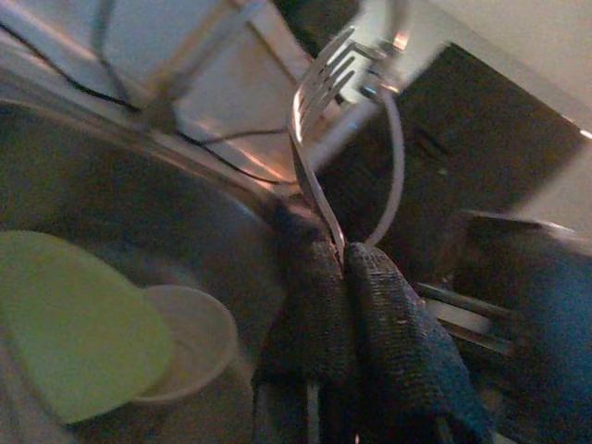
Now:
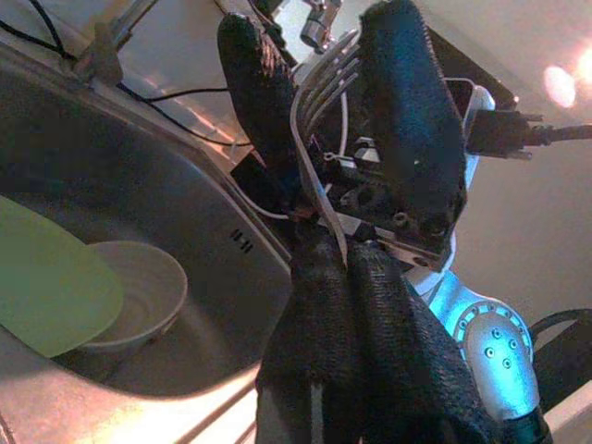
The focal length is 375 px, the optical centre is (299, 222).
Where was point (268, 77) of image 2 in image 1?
moved
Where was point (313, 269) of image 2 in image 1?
on the gripper
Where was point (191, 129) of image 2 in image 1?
[241, 168]
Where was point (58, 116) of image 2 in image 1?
[119, 165]
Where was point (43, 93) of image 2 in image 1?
[107, 146]
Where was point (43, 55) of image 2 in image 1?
[109, 109]
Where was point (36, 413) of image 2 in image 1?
out of view
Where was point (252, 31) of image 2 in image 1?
moved
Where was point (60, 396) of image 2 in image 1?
out of view
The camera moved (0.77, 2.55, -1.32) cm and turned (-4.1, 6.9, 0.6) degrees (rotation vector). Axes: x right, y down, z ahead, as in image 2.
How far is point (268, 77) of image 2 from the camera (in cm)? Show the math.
Same point in image 1: it moved, so can't triangulate
Estimated depth ≈ 12.3 cm
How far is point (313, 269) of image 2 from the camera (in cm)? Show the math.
Same point in image 1: it moves with the camera, so can't triangulate
Estimated depth ≈ 7.4 cm
